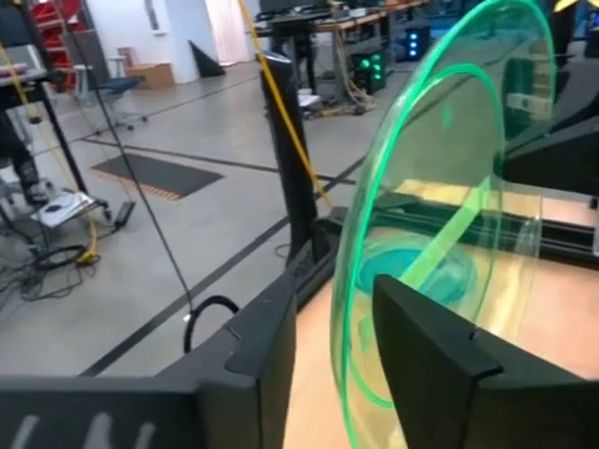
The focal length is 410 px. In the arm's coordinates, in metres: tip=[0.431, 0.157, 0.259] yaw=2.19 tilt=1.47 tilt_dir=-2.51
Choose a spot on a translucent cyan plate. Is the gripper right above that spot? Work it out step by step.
Translucent cyan plate: pixel (473, 105)
Spot straight below the gripper: below the image
Gap right in the image ≈ 0.064 m
Gap up in the image ≈ 0.074 m
Image right, in the arm's axes = (cos(yaw), sin(yaw)) = (cos(2.19), sin(2.19)) = (-0.580, 0.814)
Image up, in the arm's axes = (-sin(yaw), cos(yaw)) = (-0.814, -0.580)
Move = gap right × image right + gap up × image up = 0.064 × (-0.580, 0.814) + 0.074 × (-0.814, -0.580) = (-0.097, 0.009) m
Target = tip + move = (0.431, 0.157) + (-0.097, 0.009) = (0.334, 0.166) m
Distance to move = √((-0.097)² + 0.009²) = 0.097 m
Lined up (within 0.02 m)? 0.097 ≥ 0.02, so no
